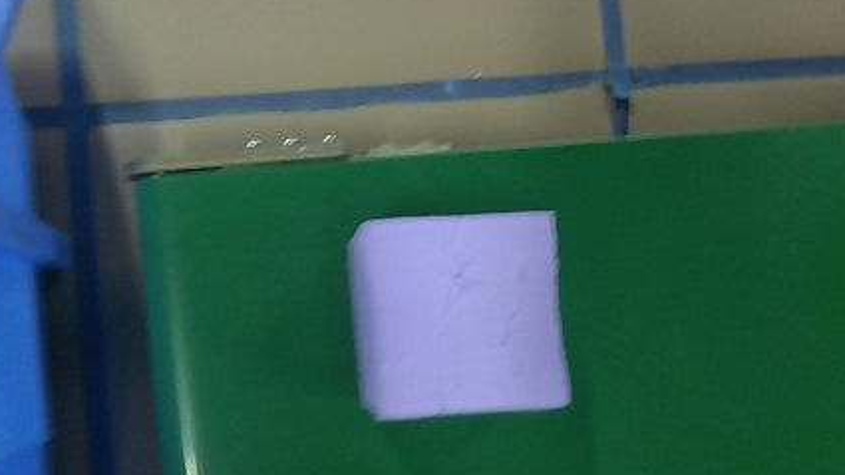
<question>Quick one: is the purple cube at column 458, row 316 under 0.13 meters wide?</question>
<answer>yes</answer>
<question>In this picture, how far from the camera is the purple cube at column 458, row 316 (metres)? Number only.</question>
<answer>0.319</answer>
